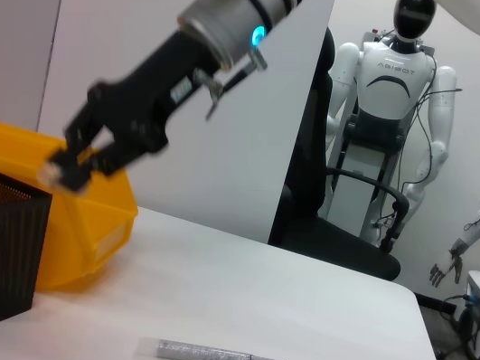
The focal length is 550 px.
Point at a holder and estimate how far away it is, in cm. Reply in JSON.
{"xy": [5, 239], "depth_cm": 44.3}
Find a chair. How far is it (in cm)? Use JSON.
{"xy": [341, 230], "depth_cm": 218.1}
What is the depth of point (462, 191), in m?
2.82
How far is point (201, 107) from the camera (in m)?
0.87
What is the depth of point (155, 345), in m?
0.49
